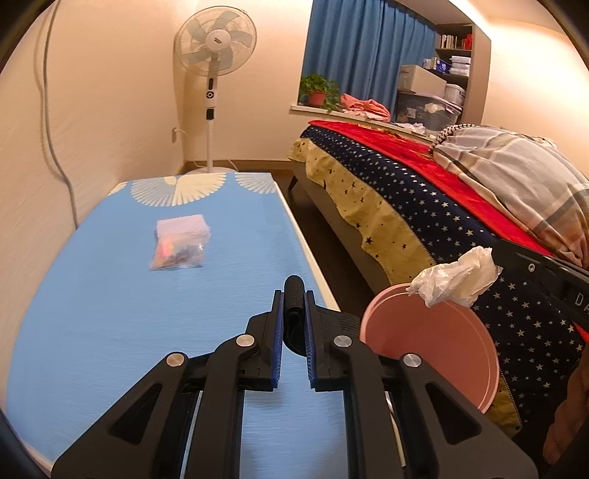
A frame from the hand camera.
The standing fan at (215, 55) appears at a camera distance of 84.1 cm.
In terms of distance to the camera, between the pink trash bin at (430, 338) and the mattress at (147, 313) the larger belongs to the pink trash bin.
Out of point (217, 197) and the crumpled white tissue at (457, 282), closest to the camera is the crumpled white tissue at (457, 282).
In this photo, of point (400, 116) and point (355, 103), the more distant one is point (400, 116).
